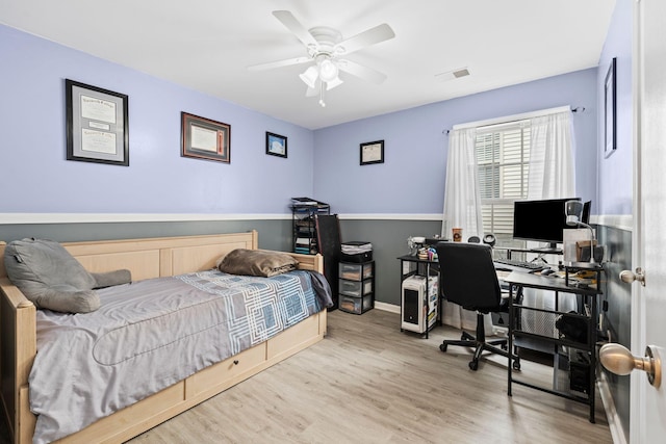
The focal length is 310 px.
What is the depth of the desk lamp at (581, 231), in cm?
195.3
